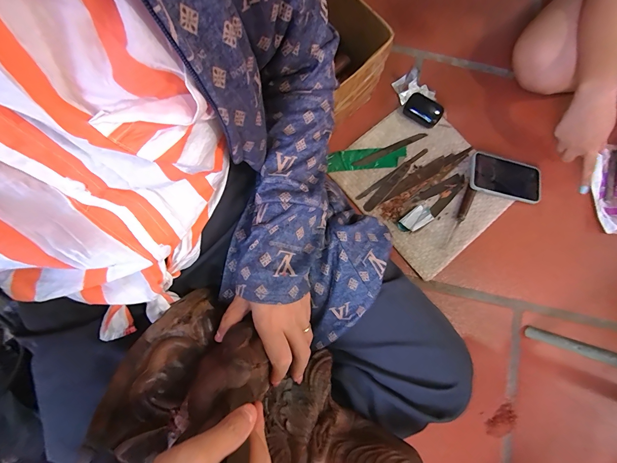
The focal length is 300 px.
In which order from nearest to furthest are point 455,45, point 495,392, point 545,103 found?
1. point 495,392
2. point 545,103
3. point 455,45

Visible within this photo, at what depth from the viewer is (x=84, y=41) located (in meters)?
0.15

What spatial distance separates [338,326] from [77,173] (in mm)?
285

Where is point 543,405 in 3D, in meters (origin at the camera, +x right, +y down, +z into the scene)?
(0.421, 0.313, 0.544)

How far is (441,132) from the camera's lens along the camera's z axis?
25.37 inches

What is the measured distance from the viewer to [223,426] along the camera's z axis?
0.21 metres

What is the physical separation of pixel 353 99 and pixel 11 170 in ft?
1.69

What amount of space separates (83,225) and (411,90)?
0.65 m

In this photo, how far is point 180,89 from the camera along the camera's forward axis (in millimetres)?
187

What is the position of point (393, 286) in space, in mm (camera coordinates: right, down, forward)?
(100, 64, 356)

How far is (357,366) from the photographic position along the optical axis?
368mm

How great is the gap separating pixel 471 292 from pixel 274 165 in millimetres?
477

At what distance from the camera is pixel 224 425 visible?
0.695ft

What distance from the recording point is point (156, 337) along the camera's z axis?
0.941 ft

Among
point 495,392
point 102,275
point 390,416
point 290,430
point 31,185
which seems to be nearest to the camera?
point 31,185

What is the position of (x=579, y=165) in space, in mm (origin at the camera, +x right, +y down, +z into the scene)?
(512, -125, 573)

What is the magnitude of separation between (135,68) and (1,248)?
140 millimetres

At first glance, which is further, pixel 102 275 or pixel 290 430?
pixel 290 430

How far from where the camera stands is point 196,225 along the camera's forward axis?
11.57 inches

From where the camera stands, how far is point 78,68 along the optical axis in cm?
15.7

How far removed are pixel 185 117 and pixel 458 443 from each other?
65.3 cm

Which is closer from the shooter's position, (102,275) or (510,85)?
(102,275)

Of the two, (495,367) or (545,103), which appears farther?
(545,103)
